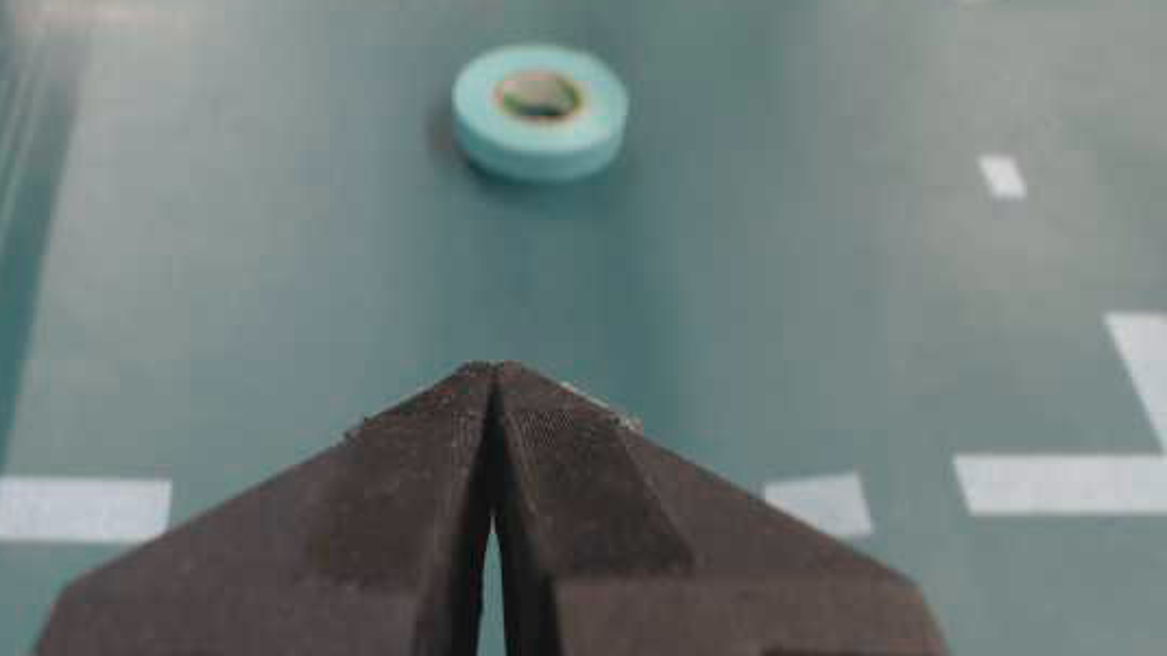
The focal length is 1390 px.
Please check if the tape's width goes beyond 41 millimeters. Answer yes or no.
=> yes
